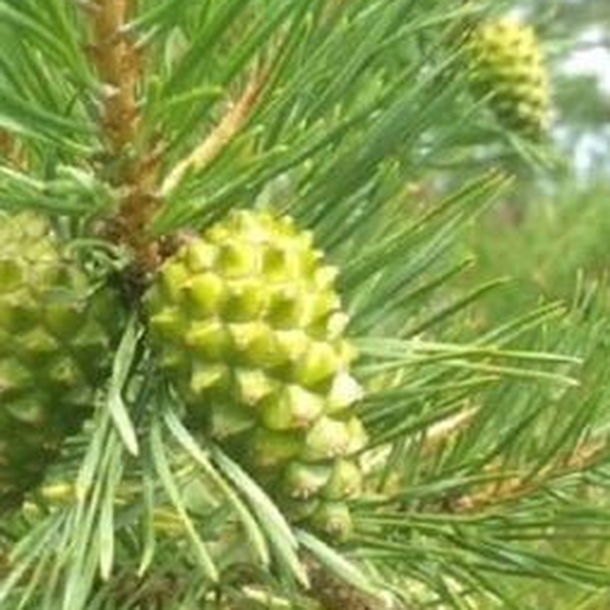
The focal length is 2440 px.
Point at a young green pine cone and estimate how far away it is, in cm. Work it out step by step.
Position in the image: (265, 361)
Edge pixels: (212, 226), (339, 536)
Span in pixels = sqrt((339 - 212)^2 + (536 - 226)^2) = 335 px
Actual span: about 4.0 cm
Distance from the camera = focal length * actual span / span in pixels = 2440 * 4.0 / 335 = 29.1 cm
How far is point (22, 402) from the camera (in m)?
0.297
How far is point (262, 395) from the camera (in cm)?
28.9
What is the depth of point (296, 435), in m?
0.290
